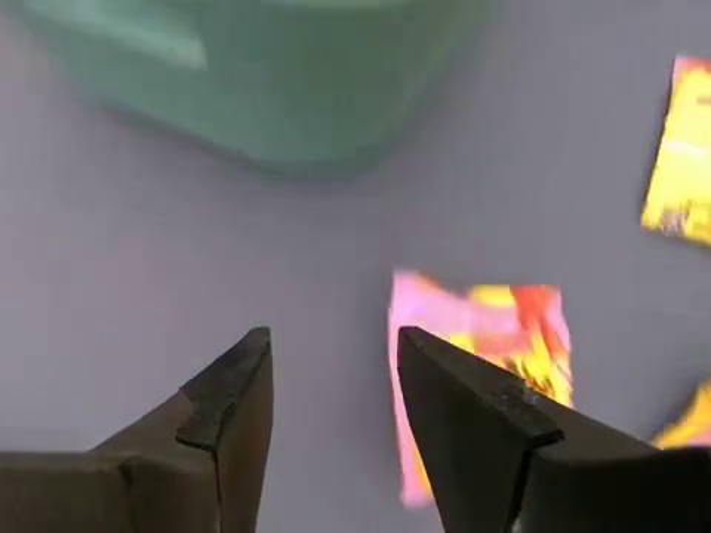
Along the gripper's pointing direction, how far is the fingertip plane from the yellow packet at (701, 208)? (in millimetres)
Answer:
90 millimetres
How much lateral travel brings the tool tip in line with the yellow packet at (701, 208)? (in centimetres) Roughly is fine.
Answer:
right by 15 centimetres
